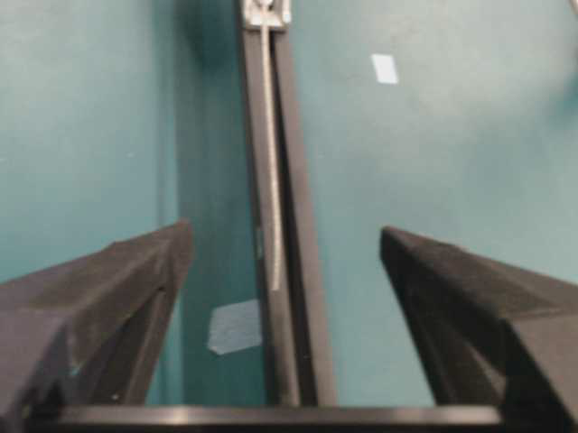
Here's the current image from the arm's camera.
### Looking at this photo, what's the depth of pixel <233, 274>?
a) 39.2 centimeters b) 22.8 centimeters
b

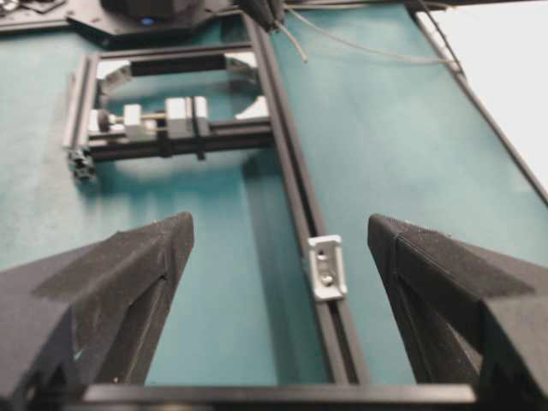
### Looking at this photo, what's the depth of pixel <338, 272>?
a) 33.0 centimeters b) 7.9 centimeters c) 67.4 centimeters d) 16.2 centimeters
a

